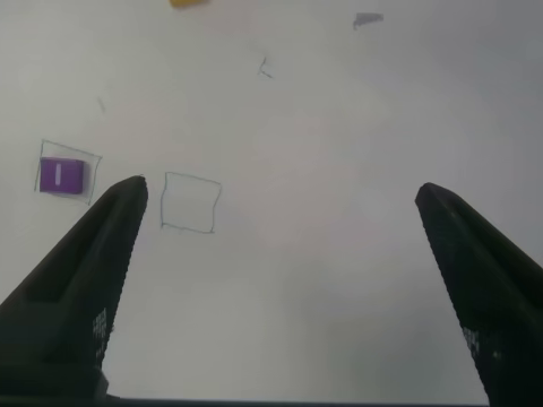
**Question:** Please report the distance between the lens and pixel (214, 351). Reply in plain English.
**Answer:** The depth is 13.4 inches.

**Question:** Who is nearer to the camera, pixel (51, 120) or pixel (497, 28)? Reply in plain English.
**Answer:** Closer: pixel (51, 120)

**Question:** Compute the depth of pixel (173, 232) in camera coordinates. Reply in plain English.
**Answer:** The depth is 13.0 inches.

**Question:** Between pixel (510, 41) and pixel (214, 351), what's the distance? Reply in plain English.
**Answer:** My estimate is 16.1 inches.

